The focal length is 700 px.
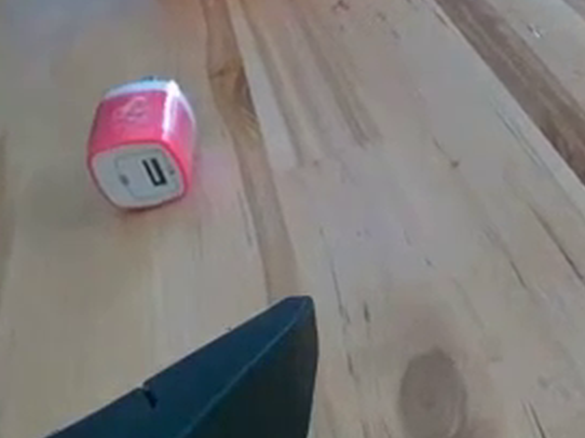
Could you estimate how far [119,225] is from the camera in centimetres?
25.9

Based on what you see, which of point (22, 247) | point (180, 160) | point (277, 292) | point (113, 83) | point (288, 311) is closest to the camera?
point (288, 311)

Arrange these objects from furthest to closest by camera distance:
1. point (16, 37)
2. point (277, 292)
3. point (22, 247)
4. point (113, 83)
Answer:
1. point (16, 37)
2. point (113, 83)
3. point (22, 247)
4. point (277, 292)

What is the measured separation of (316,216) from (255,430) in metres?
0.15

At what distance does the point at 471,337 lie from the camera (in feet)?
0.57

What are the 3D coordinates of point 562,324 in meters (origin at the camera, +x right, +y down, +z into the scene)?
(0.067, 0.027, 0.167)

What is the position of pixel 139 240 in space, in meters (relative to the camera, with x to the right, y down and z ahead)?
(-0.049, 0.007, 0.249)

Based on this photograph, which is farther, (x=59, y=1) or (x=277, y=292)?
(x=59, y=1)

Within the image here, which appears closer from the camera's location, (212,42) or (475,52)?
(475,52)

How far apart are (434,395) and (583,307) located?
4.4 centimetres

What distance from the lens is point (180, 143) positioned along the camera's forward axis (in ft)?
0.82

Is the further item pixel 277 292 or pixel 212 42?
pixel 212 42

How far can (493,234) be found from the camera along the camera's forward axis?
0.20 m

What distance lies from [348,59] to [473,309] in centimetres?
14.3

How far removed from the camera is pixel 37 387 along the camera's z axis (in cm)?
21.8

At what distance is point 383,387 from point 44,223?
6.03 inches

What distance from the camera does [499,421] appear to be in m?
0.16

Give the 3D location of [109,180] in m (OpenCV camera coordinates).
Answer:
(-0.058, -0.013, 0.249)

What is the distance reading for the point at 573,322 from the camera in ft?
0.54

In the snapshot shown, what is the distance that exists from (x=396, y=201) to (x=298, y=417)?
12.9 cm

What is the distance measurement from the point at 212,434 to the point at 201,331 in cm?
13.9

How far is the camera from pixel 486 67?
25.3 cm

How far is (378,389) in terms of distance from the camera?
0.572 ft
